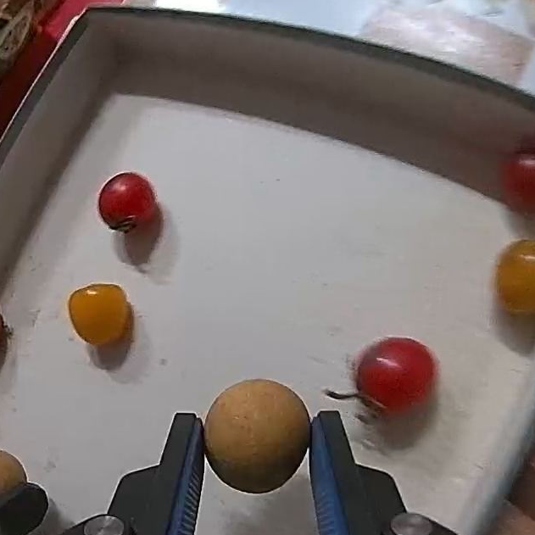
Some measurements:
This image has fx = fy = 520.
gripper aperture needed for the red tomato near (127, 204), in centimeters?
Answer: Approximately 2.1 centimeters.
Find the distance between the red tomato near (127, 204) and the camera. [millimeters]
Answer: 176 millimeters.
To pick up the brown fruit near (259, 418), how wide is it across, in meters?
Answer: 0.023 meters wide.
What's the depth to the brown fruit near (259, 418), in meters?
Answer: About 0.111 meters from the camera.
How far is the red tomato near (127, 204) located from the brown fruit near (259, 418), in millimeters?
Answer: It's about 99 millimeters.
